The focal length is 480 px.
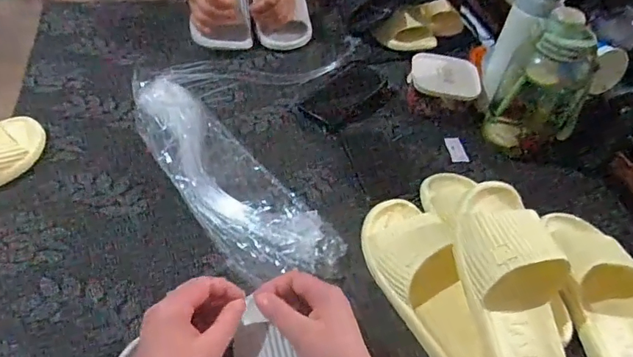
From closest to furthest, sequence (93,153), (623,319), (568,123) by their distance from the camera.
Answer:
(623,319)
(93,153)
(568,123)

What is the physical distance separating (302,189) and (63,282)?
310 mm

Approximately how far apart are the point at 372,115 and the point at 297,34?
0.817 ft

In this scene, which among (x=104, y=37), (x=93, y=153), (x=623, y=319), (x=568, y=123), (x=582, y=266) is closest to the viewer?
(x=623, y=319)

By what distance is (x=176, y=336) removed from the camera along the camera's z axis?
0.398 m

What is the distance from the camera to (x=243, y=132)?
72.8 centimetres

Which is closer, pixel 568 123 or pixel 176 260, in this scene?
pixel 176 260

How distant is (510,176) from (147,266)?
0.555 metres

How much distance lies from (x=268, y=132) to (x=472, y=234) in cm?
35.0

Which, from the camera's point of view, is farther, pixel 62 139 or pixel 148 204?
pixel 62 139

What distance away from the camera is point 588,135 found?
29.33 inches

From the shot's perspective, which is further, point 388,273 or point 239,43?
point 239,43

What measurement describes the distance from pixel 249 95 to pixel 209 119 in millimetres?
97

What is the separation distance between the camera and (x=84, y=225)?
582 millimetres

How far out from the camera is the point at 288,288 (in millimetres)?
453

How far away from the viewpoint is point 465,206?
537mm

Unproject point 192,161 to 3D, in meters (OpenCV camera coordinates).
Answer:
(-0.171, -0.024, 0.657)

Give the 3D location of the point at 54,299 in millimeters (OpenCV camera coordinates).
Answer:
(-284, 130, 511)

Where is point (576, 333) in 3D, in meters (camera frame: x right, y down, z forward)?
(0.286, 0.171, 0.540)

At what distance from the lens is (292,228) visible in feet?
1.941

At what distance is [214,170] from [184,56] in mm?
318

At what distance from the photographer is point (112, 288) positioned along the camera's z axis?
52.6 centimetres

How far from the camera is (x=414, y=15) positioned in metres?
0.942
